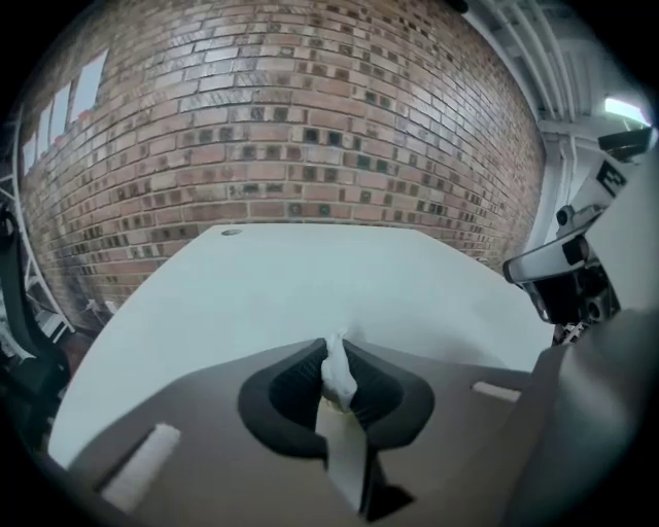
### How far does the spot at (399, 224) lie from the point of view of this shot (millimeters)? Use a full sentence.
From the viewpoint of this photo, the spot at (399, 224) is 627 mm away.

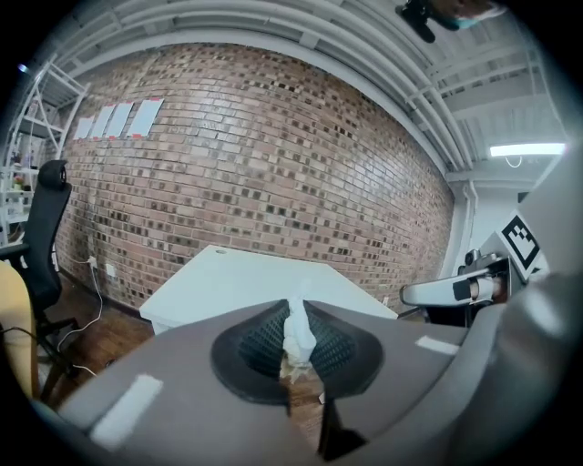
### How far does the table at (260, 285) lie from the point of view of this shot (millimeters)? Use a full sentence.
From the viewpoint of this photo, the table at (260, 285) is 475 mm away.

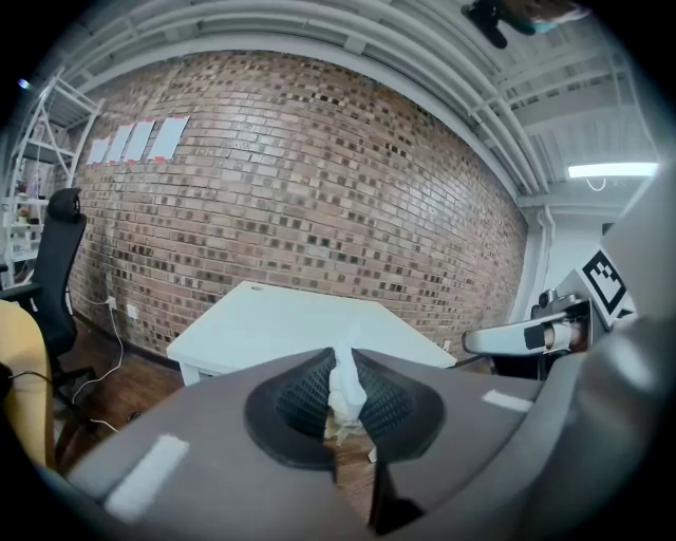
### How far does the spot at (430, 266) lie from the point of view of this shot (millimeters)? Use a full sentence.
From the viewpoint of this photo, the spot at (430, 266) is 1090 mm away.

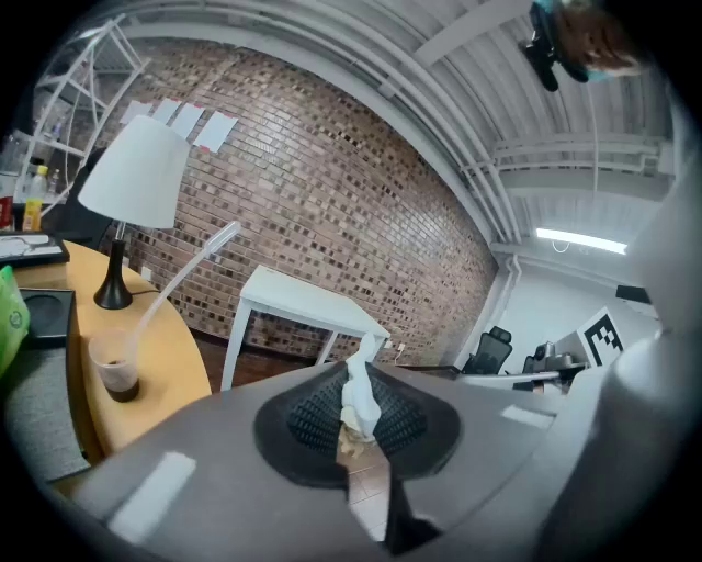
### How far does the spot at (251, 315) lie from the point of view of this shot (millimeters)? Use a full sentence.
From the viewpoint of this photo, the spot at (251, 315) is 1141 mm away.

